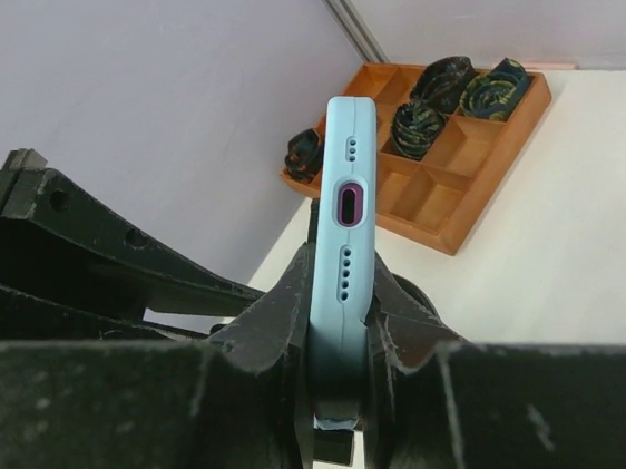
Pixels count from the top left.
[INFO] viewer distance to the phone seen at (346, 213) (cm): 10.5
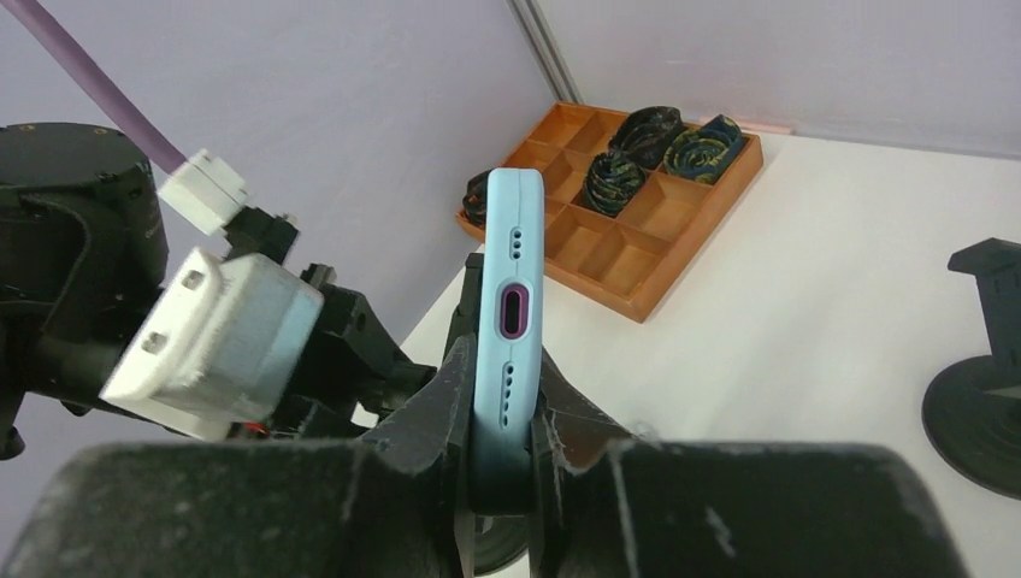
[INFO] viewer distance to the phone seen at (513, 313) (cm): 10.2
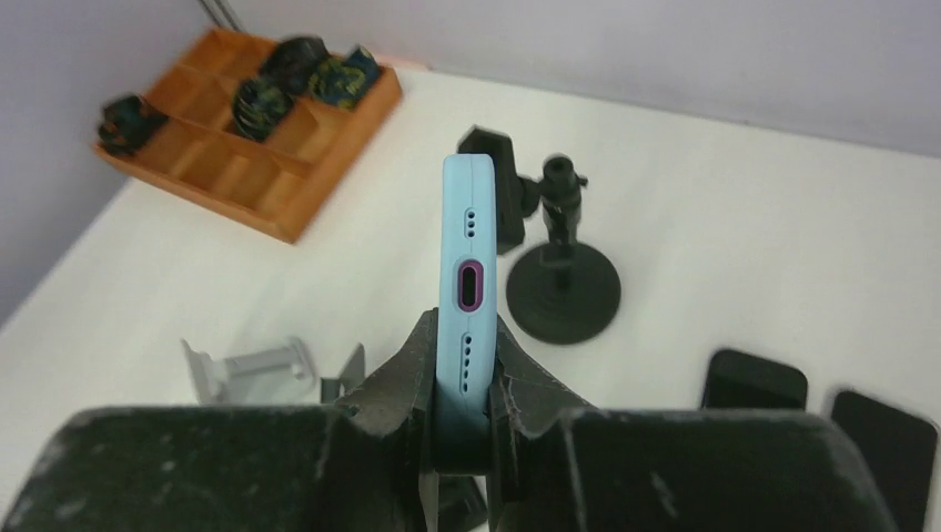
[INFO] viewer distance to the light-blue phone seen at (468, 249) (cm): 10.4
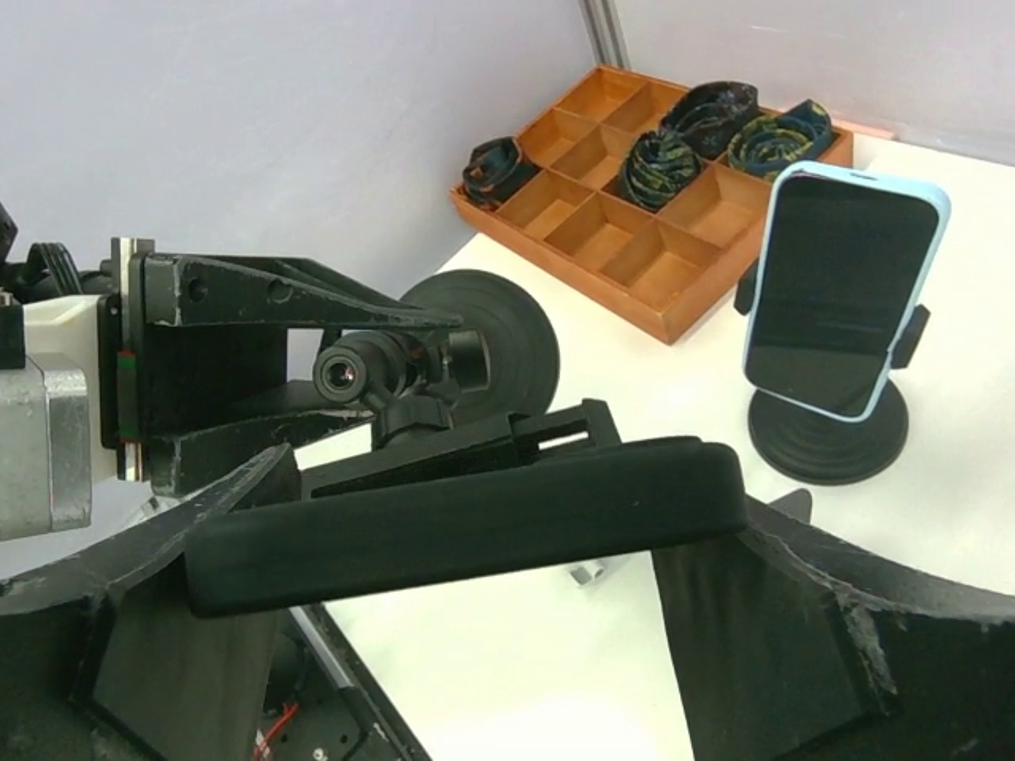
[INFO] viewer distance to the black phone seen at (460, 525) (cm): 8.5
